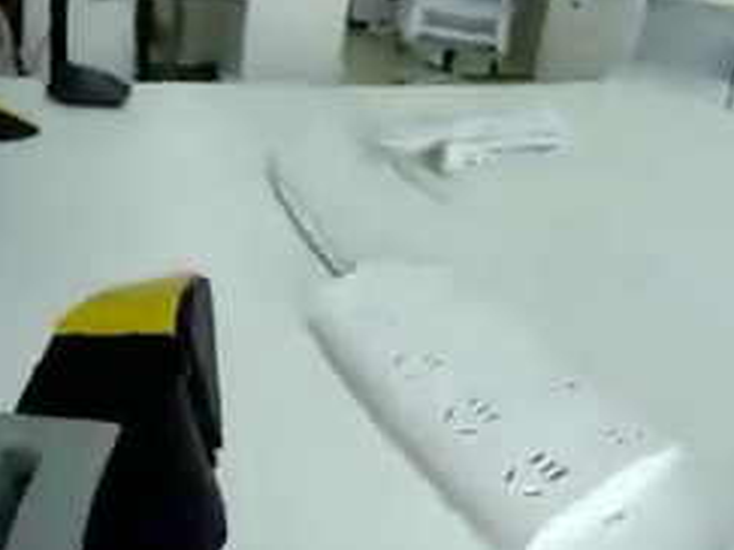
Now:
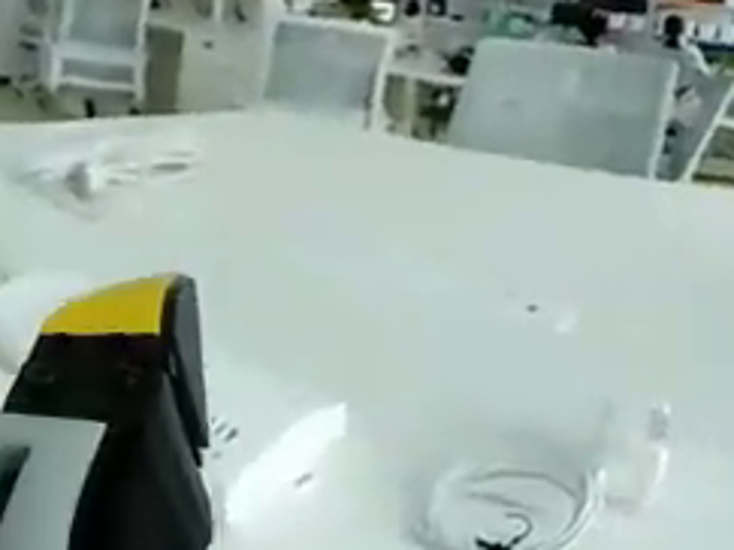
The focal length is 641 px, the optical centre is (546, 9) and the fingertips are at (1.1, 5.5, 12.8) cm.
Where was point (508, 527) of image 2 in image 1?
out of view
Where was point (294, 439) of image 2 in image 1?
[624, 478]
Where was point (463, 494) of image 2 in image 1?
out of view
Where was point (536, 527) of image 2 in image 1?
out of view
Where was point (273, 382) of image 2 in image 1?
[608, 410]
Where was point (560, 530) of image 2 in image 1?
out of view
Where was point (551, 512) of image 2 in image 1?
out of view
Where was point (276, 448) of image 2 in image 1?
[600, 492]
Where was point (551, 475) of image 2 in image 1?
out of view
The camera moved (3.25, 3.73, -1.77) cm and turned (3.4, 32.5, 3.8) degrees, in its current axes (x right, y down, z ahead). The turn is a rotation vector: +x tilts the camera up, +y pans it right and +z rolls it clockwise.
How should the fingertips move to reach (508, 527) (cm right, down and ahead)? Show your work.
Match in image 1: out of view, so can't triangulate
Estimated depth ~ 19.7 cm
Right of the camera ~ -1.5 cm
Down from the camera ~ 21.0 cm
From the fingertips = (right, down, depth) - fingertips = (-1.5, 21.0, 19.7) - (1.1, 5.5, 12.8) = (-2.6, 15.5, 6.9) cm
If I closed now, would that point be between the fingertips? no
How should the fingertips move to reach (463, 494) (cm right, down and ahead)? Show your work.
Match in image 1: out of view, so can't triangulate
Estimated depth ~ 21.6 cm
Right of the camera ~ -3.6 cm
Down from the camera ~ 20.8 cm
From the fingertips = (right, down, depth) - fingertips = (-3.6, 20.8, 21.6) - (1.1, 5.5, 12.8) = (-4.7, 15.3, 8.8) cm
If I closed now, would that point be between the fingertips? no
